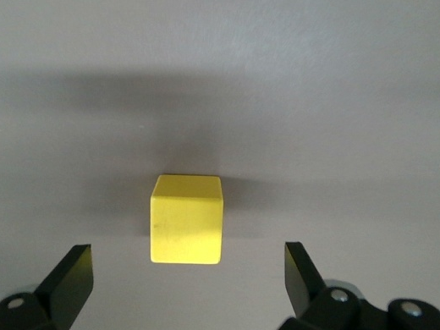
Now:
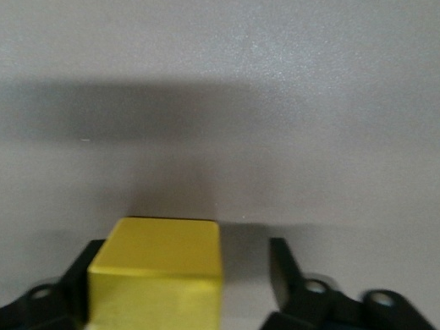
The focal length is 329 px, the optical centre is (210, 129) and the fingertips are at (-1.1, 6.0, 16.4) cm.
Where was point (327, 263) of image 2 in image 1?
[308, 208]
